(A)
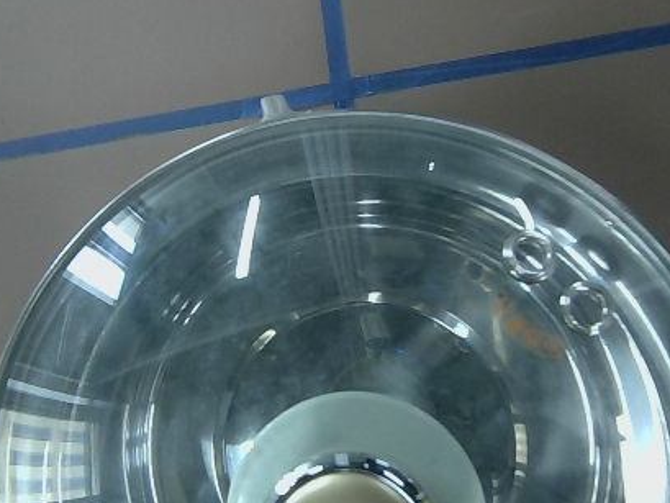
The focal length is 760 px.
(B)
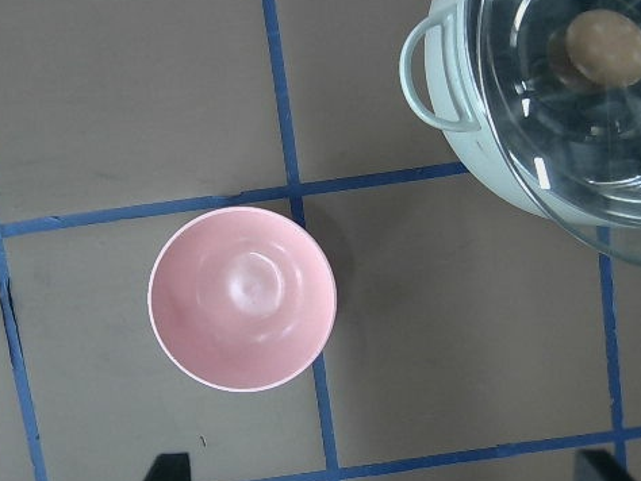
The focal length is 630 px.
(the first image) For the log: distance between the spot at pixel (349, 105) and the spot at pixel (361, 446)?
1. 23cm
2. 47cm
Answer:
1
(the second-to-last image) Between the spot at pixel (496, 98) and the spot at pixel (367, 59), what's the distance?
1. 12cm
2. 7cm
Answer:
2
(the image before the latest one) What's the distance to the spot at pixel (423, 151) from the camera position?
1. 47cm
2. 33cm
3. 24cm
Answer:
3
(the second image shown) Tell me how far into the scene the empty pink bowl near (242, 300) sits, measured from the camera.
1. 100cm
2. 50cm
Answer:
2
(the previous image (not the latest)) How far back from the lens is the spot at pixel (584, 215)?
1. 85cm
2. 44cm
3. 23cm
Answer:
3
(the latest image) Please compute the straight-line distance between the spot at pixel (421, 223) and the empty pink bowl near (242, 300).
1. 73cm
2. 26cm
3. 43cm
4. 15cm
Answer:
4
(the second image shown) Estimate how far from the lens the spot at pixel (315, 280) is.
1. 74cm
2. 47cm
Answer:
2
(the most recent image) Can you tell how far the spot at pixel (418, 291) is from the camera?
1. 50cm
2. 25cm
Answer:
1
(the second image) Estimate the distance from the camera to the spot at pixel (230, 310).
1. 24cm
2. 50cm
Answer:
2
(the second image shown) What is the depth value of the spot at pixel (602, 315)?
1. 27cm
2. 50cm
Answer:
2
